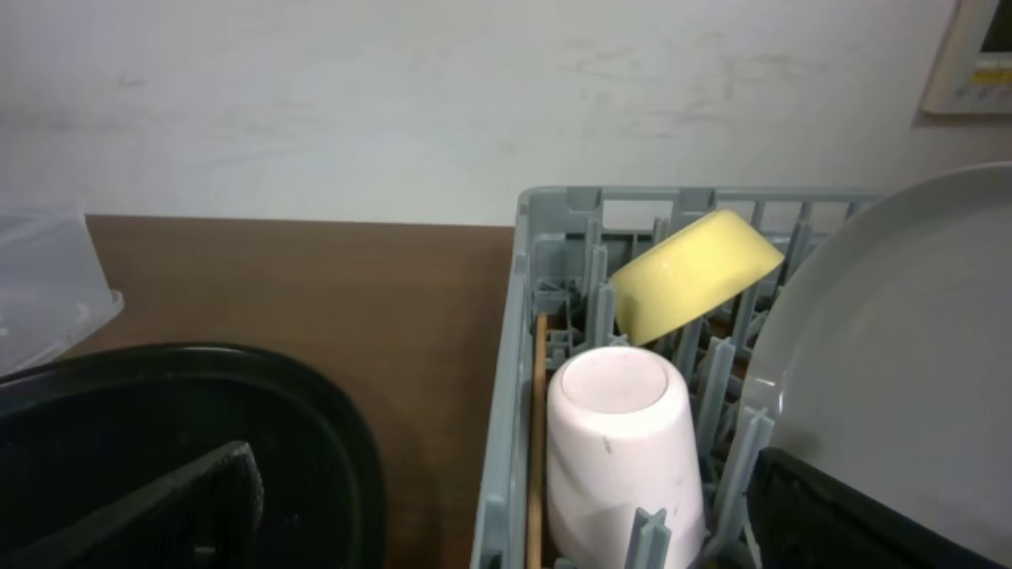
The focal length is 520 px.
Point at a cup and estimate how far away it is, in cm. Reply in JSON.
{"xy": [620, 452], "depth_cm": 20.0}
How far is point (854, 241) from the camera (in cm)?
22.9
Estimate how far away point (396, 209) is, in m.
0.644
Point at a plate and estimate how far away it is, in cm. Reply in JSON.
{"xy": [879, 381], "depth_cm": 22.7}
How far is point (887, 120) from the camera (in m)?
0.526
